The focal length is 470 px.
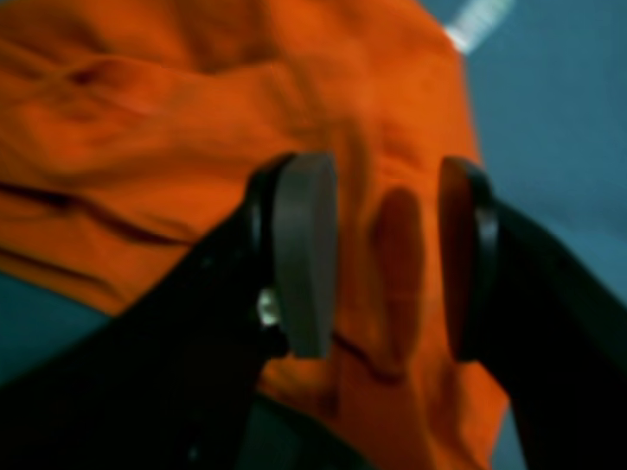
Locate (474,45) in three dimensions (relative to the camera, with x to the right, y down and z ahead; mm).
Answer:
(60, -70, 166)

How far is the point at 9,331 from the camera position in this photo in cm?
25.9

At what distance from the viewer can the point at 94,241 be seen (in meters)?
0.204

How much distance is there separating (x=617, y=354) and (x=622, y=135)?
0.124 metres

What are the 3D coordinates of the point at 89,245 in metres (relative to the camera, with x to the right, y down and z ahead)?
(-0.088, 0.004, 0.205)

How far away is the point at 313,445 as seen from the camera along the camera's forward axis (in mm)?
195

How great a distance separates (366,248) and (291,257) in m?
0.069

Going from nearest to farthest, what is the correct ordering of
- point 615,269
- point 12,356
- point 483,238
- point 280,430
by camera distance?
point 483,238
point 615,269
point 280,430
point 12,356

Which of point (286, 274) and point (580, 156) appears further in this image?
point (580, 156)

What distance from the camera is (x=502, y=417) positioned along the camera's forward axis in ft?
0.486

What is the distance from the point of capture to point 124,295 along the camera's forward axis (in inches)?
7.92

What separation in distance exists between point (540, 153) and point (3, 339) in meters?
0.266

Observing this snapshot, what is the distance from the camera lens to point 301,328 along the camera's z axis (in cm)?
9.4

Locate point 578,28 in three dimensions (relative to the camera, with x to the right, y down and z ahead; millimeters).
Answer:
(93, -73, 152)

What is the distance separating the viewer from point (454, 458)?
148mm

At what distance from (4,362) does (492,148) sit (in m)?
0.253

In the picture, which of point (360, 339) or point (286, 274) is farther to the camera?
point (360, 339)

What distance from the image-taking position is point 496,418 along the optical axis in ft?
0.483

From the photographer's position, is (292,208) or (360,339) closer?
(292,208)

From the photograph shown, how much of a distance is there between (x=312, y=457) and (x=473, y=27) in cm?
17.8

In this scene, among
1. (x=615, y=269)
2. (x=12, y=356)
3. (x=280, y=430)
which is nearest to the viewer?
(x=615, y=269)

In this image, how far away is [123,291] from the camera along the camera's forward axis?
201 mm

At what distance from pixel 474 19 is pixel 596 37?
43 mm
